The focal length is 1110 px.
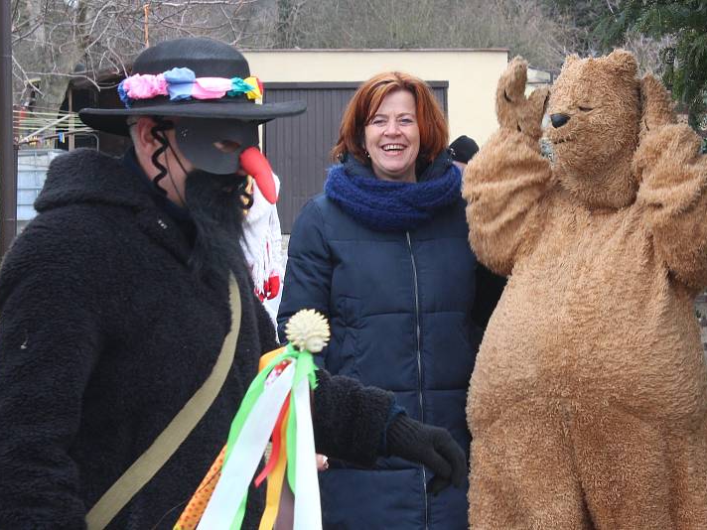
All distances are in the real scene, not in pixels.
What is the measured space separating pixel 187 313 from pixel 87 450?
310 mm

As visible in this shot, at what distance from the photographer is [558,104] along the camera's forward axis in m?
3.23

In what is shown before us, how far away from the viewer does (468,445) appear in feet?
10.8

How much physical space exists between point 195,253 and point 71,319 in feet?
1.06

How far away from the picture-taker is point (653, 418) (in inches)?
114

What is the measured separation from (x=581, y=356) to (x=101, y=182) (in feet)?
4.79

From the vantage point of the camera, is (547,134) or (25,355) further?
(547,134)

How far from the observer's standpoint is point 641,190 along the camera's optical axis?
9.85 ft

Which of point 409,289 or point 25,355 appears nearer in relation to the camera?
point 25,355

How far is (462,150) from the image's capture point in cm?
383

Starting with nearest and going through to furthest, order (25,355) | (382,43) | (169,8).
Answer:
(25,355) → (169,8) → (382,43)

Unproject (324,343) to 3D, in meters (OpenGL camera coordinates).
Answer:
(-0.06, -0.16, -2.23)

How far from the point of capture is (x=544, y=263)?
3.12 metres

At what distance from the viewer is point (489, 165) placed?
3.27m

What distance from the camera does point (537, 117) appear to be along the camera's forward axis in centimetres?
336

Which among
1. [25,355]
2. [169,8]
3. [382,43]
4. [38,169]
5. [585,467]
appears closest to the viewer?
[25,355]

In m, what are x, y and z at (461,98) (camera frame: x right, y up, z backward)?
(1.65, 2.55, -17.06)

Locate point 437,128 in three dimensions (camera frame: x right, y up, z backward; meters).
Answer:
(0.27, 0.43, -3.53)

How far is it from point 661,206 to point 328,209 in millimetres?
1019

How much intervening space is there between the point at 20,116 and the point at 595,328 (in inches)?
605

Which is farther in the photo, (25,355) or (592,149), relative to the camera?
(592,149)

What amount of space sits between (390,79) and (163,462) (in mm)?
1868

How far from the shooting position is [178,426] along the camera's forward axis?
200cm
